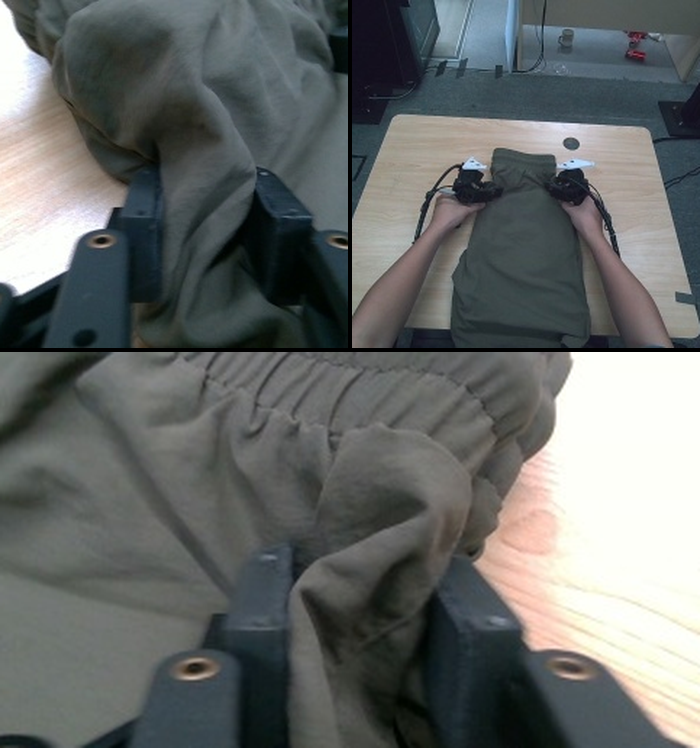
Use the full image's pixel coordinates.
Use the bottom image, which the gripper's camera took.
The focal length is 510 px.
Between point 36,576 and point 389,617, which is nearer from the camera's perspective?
point 389,617

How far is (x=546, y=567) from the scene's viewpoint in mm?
124

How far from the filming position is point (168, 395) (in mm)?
113

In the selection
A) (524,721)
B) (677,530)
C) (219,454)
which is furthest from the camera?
(677,530)

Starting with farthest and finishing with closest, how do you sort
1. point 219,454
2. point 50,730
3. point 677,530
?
point 677,530 > point 219,454 > point 50,730

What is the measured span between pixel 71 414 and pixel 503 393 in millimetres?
102

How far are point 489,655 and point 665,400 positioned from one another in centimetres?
12.3

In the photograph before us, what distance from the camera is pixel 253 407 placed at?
0.347 ft

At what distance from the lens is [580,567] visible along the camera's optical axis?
0.124 meters

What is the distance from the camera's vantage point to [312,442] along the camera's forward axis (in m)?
0.097

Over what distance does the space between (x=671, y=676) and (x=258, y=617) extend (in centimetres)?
8.9

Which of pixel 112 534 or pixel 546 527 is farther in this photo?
pixel 546 527

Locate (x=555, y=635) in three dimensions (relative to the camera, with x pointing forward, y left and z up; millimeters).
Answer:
(115, -44, -19)

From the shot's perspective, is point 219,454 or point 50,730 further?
point 219,454

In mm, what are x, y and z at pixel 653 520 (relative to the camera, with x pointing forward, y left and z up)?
(131, -74, 7)

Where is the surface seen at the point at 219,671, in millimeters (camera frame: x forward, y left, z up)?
(63, 16, -15)

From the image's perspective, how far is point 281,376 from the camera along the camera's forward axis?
0.108 meters

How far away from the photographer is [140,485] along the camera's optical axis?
0.113 m

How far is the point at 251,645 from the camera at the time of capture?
0.069 metres

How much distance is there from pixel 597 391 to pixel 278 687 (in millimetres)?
136

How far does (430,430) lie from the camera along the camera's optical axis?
9.1 centimetres

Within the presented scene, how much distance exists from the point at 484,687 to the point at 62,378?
0.405 feet
